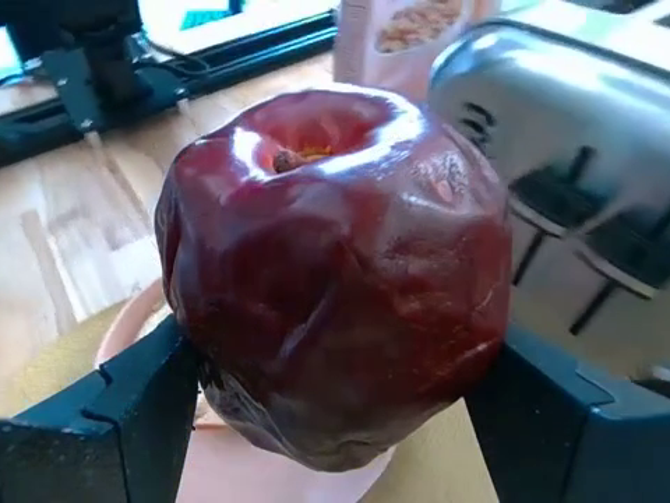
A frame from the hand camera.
Which way along the left-right axis of the frame is the hand from the pink plate at column 235, row 472?
right
Compared with the red fruit at column 334, row 228, is the pink plate at column 235, row 472 farther from the camera or closer to it?
farther
When the red fruit at column 334, row 228 is moved to the pink plate at column 235, row 472, is the motion up or down in the image?
down
